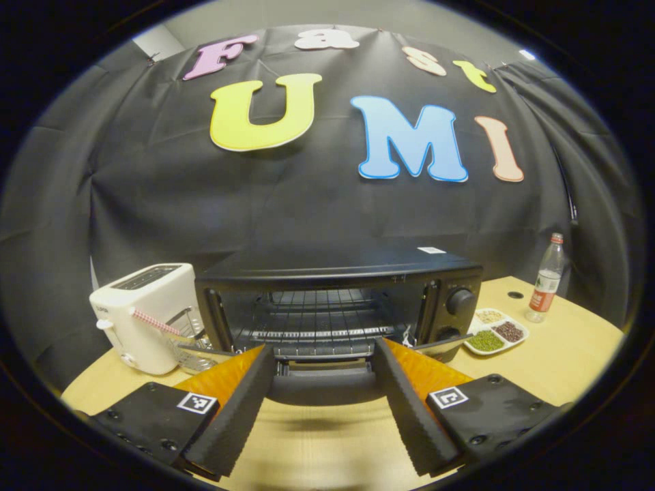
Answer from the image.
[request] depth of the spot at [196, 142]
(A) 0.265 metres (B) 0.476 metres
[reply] (B)
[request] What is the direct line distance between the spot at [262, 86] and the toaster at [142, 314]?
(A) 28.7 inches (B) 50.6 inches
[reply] (A)
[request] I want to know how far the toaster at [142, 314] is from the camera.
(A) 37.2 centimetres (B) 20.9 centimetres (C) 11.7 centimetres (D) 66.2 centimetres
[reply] (B)
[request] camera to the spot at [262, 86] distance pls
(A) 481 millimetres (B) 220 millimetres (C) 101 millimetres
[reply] (A)
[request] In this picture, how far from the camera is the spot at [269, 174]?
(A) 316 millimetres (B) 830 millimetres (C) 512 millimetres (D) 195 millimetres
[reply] (C)
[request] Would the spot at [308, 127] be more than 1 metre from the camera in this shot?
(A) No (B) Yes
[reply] (A)
